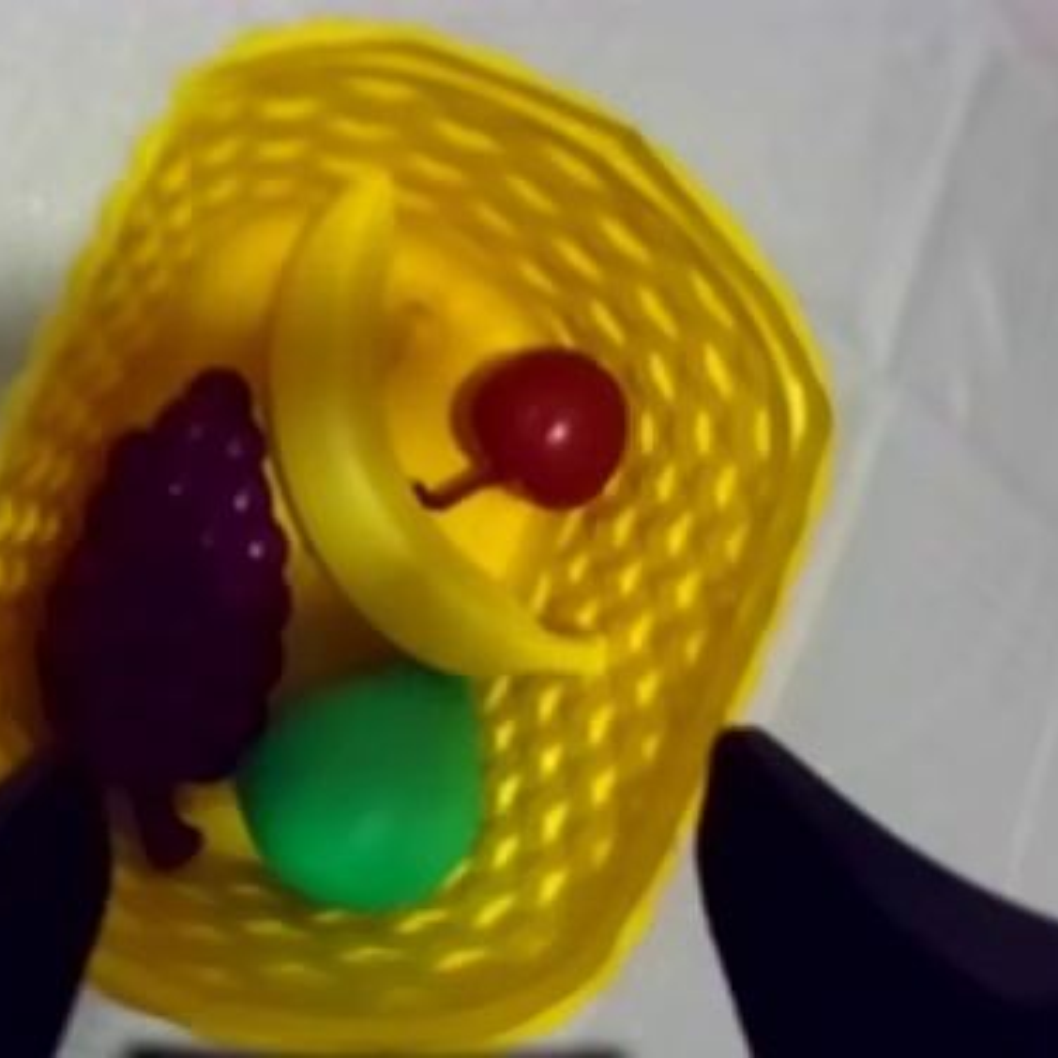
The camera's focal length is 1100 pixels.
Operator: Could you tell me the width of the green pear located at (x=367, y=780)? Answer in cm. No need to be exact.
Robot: It's about 6 centimeters across.
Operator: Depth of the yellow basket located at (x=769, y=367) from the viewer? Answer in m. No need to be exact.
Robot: 0.26 meters from the camera.
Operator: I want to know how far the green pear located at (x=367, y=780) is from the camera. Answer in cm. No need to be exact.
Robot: Around 26 centimeters.
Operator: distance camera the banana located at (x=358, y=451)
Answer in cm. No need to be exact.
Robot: Around 29 centimeters.
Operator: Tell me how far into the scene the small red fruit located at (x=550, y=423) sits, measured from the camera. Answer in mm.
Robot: 297 millimeters or so.
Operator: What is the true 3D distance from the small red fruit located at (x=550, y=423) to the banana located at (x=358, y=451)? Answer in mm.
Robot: Roughly 53 millimeters in a straight line.
